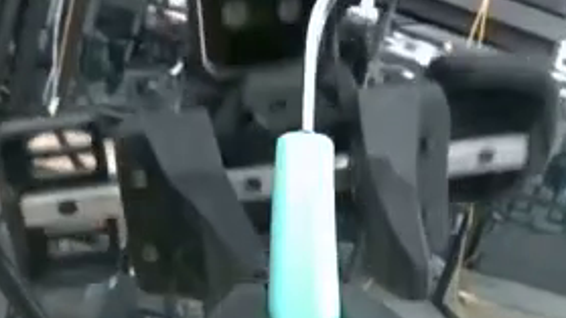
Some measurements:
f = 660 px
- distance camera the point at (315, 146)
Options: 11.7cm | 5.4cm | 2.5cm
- 11.7cm
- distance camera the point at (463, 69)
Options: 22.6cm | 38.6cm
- 22.6cm
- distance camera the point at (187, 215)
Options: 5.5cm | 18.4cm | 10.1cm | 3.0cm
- 18.4cm
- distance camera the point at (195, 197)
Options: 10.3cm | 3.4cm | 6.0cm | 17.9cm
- 17.9cm
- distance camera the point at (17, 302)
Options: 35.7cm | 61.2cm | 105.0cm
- 61.2cm
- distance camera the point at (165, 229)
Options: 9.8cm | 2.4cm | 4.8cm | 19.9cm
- 19.9cm
